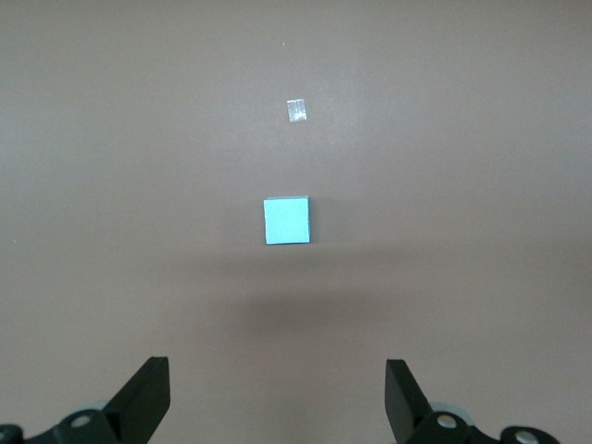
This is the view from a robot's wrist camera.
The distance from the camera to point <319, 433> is 588 mm.
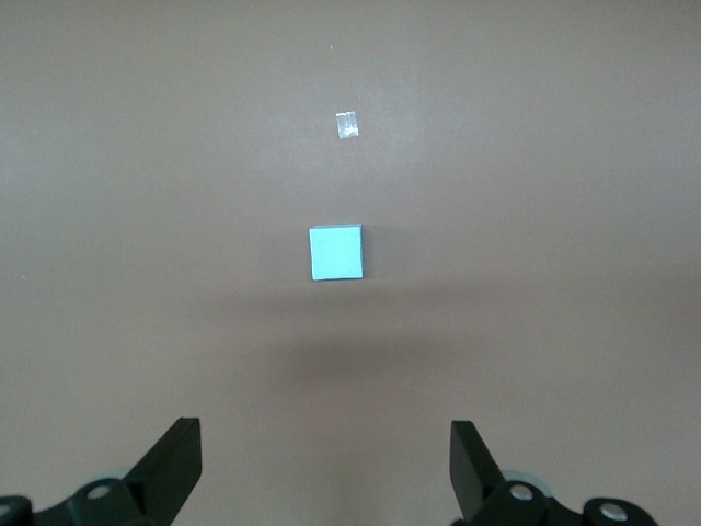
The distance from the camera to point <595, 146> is 518 mm.
